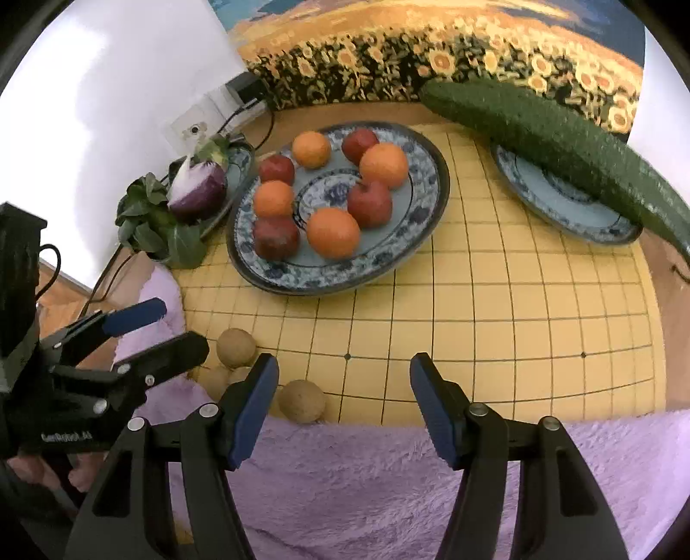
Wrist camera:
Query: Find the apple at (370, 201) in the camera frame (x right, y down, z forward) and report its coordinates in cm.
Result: (1.5, -5.2, 15.3)
